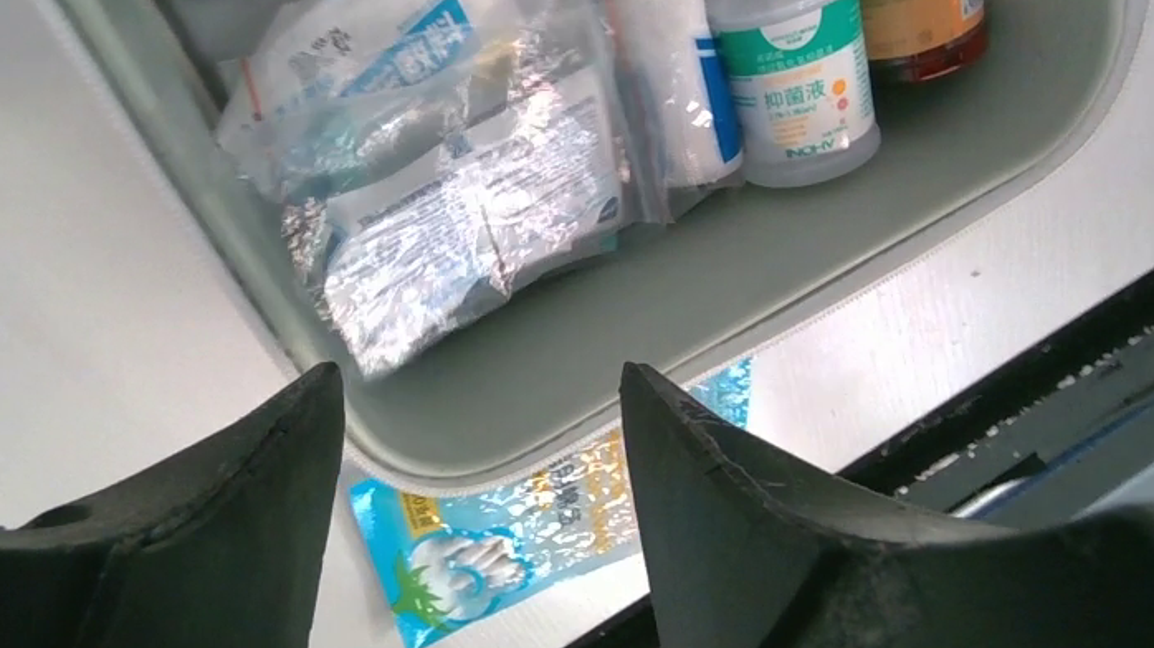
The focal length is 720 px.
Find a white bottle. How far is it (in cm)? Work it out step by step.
Pixel: (786, 4)
Edges: (720, 43), (859, 26)
Apparent size = sqrt((859 - 720)**2 + (43 - 26)**2) = 140 px
Physical size ~ 4.0 cm
Distance from the camera = focal length * physical size / apparent size = 720 * 4.0 / 140 = 20.6 cm
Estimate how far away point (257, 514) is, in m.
0.09
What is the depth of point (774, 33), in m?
0.21
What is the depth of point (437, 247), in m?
0.20
